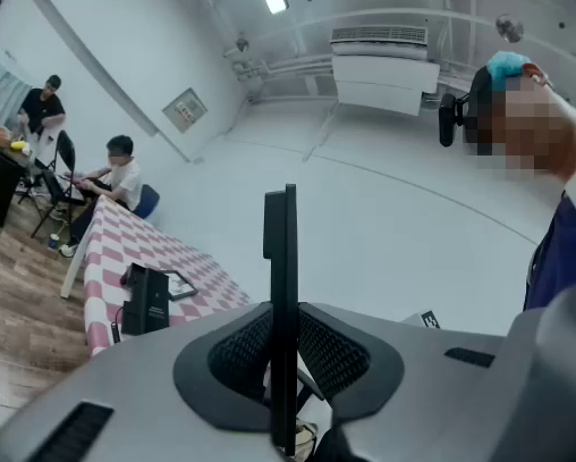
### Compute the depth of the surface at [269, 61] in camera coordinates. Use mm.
1728

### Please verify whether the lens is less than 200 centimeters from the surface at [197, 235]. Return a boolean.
true

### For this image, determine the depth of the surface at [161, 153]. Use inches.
78.6

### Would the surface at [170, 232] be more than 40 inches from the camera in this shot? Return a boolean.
true

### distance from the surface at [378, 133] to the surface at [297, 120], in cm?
103.6

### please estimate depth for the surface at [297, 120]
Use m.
1.966

